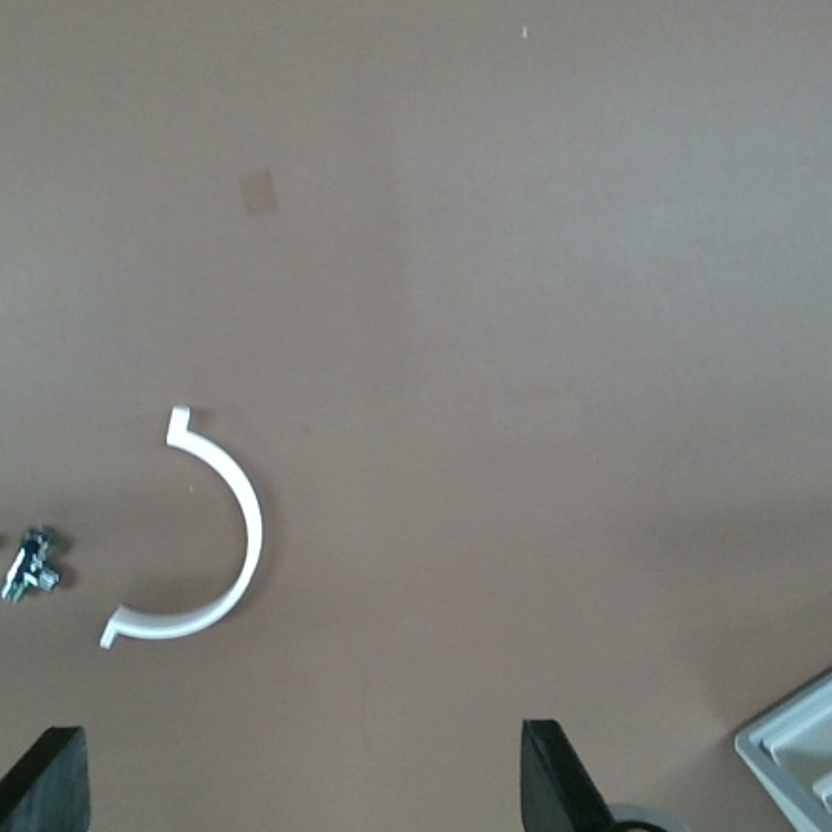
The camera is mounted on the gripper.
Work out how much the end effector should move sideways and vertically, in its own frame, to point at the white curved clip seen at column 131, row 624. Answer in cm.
16.3 to the left, 9.8 down

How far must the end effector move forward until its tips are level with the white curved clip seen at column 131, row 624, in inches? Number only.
15.6

